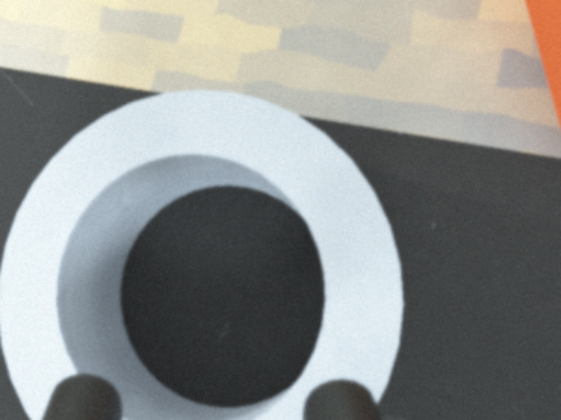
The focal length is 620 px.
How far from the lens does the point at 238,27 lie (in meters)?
0.226

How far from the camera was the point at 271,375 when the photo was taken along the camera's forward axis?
20.6 cm

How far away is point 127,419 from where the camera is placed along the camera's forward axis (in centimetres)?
16.4

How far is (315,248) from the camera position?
0.211 m

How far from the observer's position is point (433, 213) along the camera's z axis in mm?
207

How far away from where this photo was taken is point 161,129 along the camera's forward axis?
0.568 ft

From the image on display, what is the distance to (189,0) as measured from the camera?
0.756ft

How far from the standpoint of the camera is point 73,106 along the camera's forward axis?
0.231 metres

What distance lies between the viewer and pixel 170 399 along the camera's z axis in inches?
7.88
